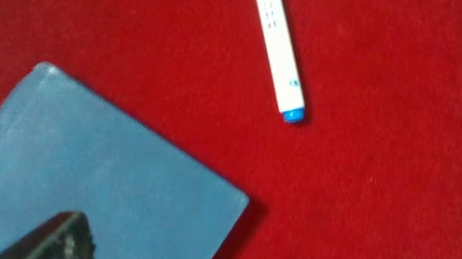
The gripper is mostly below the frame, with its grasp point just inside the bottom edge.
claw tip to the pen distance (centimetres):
25.5
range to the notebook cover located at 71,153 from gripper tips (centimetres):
25.6
